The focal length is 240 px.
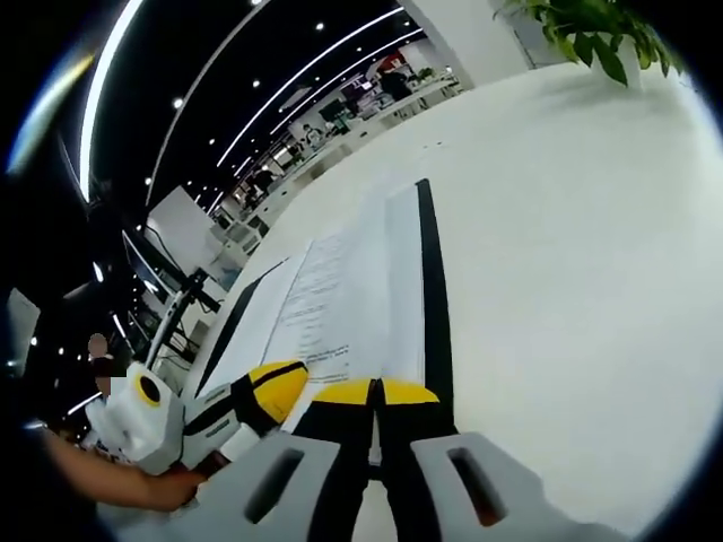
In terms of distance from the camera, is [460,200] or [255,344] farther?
[255,344]

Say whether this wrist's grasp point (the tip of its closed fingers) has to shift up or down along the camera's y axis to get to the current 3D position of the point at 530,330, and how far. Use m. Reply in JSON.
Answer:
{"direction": "up", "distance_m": 0.034}

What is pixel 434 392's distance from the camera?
114 millimetres

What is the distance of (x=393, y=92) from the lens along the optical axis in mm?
3260

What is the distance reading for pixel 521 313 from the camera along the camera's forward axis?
4.45 inches

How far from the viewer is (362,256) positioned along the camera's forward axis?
0.803 ft

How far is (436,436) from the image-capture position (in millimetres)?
65

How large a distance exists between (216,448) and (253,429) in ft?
0.112

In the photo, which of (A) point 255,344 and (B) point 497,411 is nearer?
(B) point 497,411

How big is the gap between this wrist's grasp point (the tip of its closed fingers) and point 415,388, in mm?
32

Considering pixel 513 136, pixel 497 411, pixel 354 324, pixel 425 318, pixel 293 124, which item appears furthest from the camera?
pixel 293 124

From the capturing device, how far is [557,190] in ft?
0.469

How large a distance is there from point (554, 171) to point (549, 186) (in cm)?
2.9

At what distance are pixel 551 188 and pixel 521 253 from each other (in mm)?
80

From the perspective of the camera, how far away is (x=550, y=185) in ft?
0.495

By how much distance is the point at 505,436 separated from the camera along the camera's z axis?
0.077 meters

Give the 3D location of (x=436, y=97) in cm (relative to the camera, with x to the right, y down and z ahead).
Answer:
(124.3, -342.9, 349.0)

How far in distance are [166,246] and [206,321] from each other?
316.0 cm

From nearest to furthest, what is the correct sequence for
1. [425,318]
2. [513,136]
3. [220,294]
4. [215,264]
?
[425,318] → [513,136] → [220,294] → [215,264]

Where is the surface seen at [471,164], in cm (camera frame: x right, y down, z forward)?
(12.4, -14.0, 25.4)

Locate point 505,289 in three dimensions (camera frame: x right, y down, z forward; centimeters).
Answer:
(8.1, 0.8, 12.9)

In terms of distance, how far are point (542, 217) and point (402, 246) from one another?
125 millimetres

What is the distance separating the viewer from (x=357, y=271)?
23.1cm

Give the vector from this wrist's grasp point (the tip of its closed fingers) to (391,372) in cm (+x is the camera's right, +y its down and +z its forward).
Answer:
(0.8, -0.6, 0.7)

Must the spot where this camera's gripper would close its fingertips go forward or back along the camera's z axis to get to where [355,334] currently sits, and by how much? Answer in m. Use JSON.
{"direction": "forward", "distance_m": 0.047}

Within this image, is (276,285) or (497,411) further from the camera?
(276,285)

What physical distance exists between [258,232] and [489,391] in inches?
131.25
